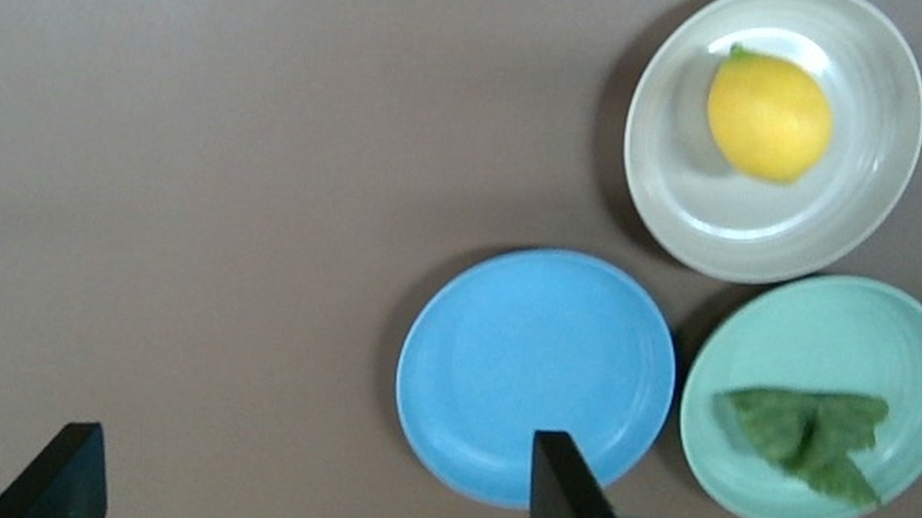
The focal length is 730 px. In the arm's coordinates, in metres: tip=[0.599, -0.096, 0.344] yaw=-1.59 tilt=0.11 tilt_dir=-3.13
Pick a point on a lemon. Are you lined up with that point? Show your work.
Lemon: at (769, 115)
Spot straight below the gripper: (348, 183)
Gap right in the image ≈ 0.253 m
Gap up in the image ≈ 0.050 m
Image right, in the arm's axes = (cos(yaw), sin(yaw)) = (cos(-1.59), sin(-1.59)) = (-0.019, -1.000)
Image up, in the arm's axes = (-sin(yaw), cos(yaw)) = (1.000, -0.019)
Move = gap right · image right + gap up · image up = 0.253 · (-0.019, -1.000) + 0.050 · (1.000, -0.019) = (0.045, -0.254) m
New position = tip + move = (0.599, -0.096) + (0.045, -0.254) = (0.644, -0.350) m
Distance to move = √(0.045² + (-0.254)²) = 0.258 m
Lined up (within 0.02 m)? 0.258 ≥ 0.02, so no
